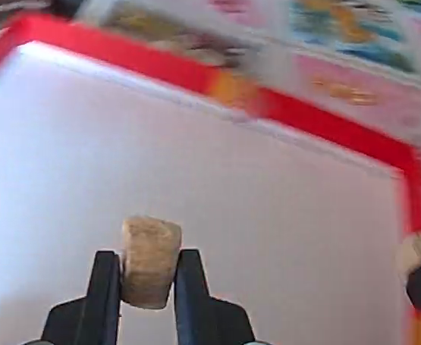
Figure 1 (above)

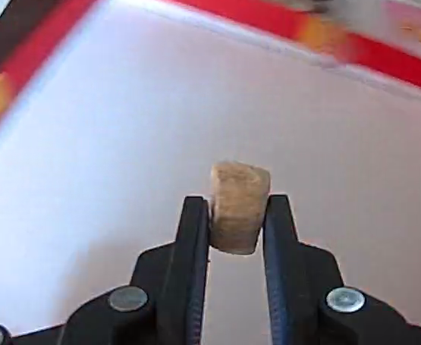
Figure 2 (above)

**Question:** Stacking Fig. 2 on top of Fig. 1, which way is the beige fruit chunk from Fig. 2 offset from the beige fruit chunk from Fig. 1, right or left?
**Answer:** Right.

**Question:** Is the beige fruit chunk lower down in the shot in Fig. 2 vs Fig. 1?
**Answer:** No.

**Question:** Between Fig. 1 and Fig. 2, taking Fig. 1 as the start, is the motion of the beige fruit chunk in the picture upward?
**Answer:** Yes.

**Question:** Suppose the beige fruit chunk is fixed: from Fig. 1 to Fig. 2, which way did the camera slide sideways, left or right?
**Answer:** Left.

